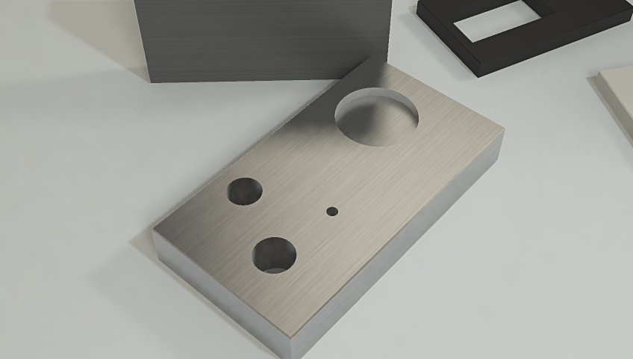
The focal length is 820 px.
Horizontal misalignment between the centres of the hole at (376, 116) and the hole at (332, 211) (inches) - 2.2 inches
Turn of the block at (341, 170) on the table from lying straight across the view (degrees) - 49 degrees
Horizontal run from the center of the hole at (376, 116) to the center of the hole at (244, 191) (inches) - 2.7 inches
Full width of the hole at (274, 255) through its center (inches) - 0.7 inches
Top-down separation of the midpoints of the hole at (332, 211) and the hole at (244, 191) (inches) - 1.4 inches
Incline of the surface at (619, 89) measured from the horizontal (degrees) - 0 degrees
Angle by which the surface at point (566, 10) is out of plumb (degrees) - 90 degrees
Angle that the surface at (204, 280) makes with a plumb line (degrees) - 0 degrees
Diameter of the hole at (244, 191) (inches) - 0.6 inches
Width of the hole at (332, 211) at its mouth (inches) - 0.2 inches
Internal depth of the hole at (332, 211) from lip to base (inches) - 0.2 inches
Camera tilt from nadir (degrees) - 41 degrees
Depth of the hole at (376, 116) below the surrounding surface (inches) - 0.2 inches
